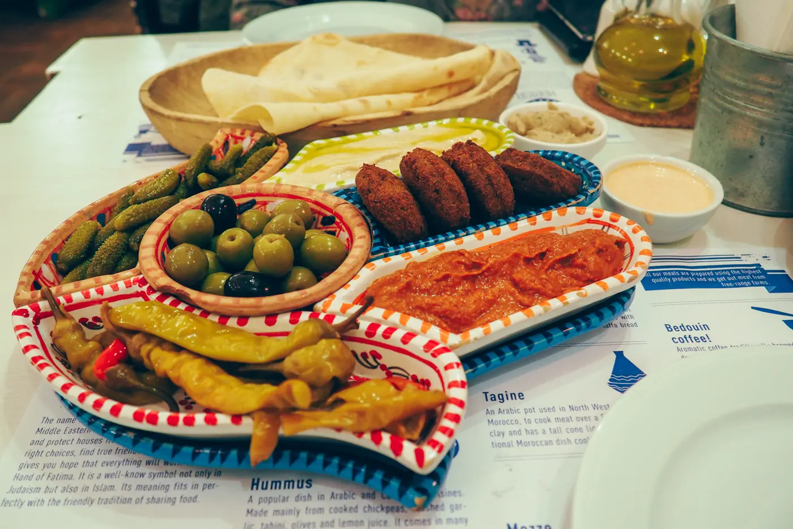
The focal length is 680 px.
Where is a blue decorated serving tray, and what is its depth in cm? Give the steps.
Position in the image: (358, 458)
Edges: (93, 430), (632, 299)
Span in pixels = sqrt((632 - 93)^2 + (430 - 299)^2) = 555 px
True span: about 24.9 cm
Depth = focal length * true span / span in pixels = 680 * 24.9 / 555 = 30.5 cm
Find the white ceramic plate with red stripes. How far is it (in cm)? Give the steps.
Position in the image: (215, 425)
Edges: (18, 339), (465, 402)
Span in pixels = sqrt((465 - 18)^2 + (402 - 339)^2) = 451 px
True span: about 21.0 cm
Depth = focal length * true span / span in pixels = 680 * 21.0 / 451 = 31.7 cm
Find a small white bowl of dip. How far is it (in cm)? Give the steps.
Position in the image: (660, 195)
Edges: (604, 181), (717, 206)
Span in pixels = sqrt((717 - 604)^2 + (206 - 181)^2) = 116 px
True span: about 7.8 cm
Depth = focal length * true span / span in pixels = 680 * 7.8 / 116 = 45.7 cm
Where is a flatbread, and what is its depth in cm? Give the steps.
Position in the image: (339, 81)
Edges: (208, 96), (489, 67)
Span in pixels = sqrt((489 - 208)^2 + (96 - 67)^2) = 282 px
True span: about 23.3 cm
Depth = focal length * true span / span in pixels = 680 * 23.3 / 282 = 56.2 cm
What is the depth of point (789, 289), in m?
0.417
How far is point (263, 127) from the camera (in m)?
0.499
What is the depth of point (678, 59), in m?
0.561
